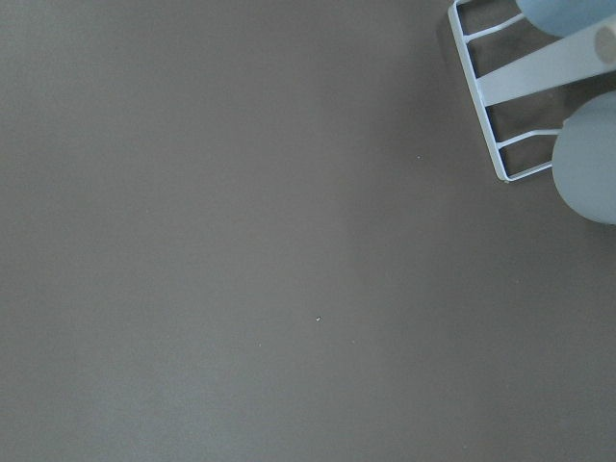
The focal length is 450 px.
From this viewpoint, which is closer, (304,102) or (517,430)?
(304,102)

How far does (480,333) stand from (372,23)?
24.8 cm

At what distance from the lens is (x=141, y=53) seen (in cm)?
32.2

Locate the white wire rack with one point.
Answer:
(524, 77)

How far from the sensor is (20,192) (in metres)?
0.339

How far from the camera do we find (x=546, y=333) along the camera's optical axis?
0.353 metres

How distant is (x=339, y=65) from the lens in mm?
322

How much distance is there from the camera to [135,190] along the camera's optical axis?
338mm

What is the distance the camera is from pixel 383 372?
36.0cm

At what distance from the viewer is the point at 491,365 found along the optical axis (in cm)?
35.8

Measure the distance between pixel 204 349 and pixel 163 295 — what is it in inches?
2.14

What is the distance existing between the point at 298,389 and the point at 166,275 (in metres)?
0.140

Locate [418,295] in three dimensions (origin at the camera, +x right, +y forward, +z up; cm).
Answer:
(8.5, 34.9, -4.8)

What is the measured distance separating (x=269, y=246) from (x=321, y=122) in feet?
0.332

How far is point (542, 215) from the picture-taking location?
0.338 metres

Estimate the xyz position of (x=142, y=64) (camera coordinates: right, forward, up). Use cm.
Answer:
(-12.0, 32.3, 12.3)

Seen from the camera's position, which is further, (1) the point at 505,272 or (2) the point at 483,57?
(1) the point at 505,272

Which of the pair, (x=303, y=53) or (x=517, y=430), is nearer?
(x=303, y=53)
